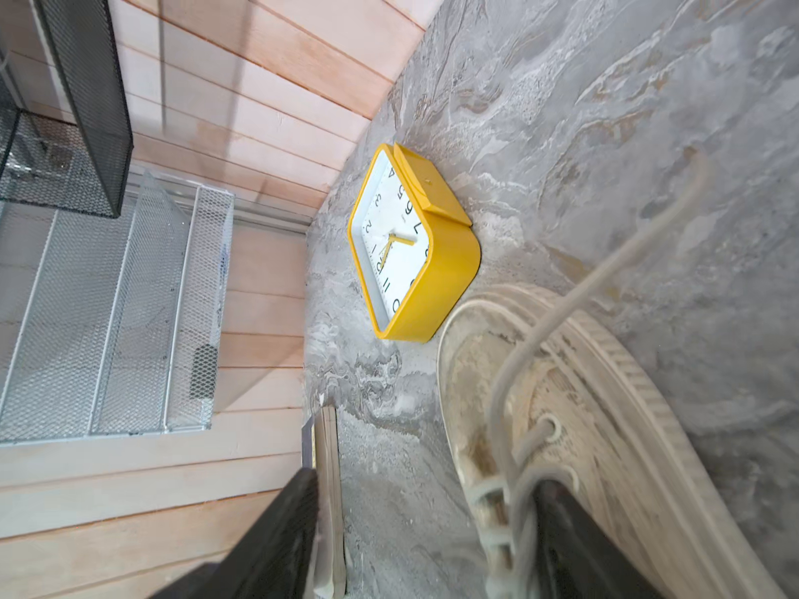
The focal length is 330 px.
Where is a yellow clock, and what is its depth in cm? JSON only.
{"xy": [415, 248], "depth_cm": 25.2}
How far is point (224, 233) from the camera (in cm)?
51.4
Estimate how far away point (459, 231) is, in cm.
22.8
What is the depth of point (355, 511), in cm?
35.7
